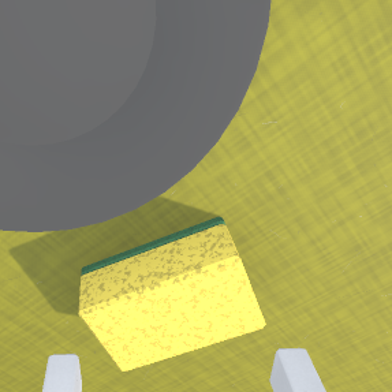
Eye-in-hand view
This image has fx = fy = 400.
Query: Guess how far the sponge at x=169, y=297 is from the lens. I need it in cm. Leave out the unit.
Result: 20.8
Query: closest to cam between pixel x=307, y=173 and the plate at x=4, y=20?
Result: plate at x=4, y=20
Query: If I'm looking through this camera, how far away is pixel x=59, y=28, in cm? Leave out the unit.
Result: 15.9
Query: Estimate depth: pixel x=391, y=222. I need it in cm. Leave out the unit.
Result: 25.9
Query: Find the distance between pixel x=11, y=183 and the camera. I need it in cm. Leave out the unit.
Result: 18.4
